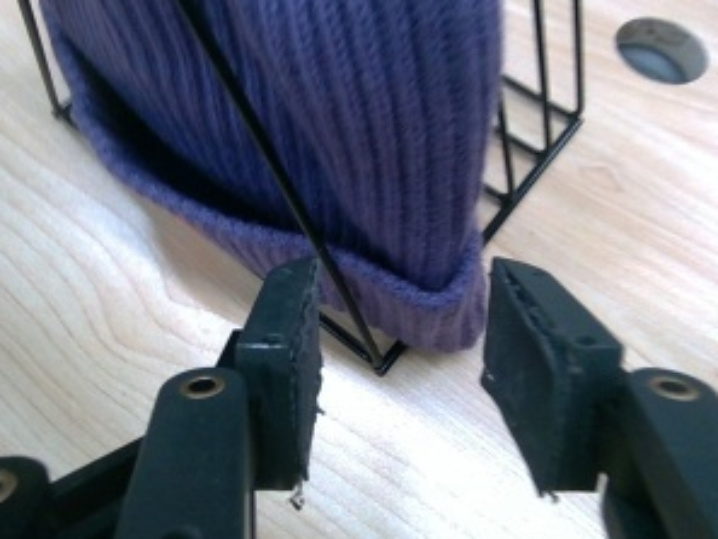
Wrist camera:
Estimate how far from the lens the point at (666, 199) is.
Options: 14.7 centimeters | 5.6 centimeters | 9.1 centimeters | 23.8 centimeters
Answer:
23.8 centimeters
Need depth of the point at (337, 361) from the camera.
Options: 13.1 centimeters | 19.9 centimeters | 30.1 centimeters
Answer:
19.9 centimeters
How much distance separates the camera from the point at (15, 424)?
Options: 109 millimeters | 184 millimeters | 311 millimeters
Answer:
184 millimeters
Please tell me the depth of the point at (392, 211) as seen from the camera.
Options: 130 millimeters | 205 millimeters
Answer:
130 millimeters
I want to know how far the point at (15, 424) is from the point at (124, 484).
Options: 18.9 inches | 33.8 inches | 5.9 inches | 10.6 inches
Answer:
5.9 inches
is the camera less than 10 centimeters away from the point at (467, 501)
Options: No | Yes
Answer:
No
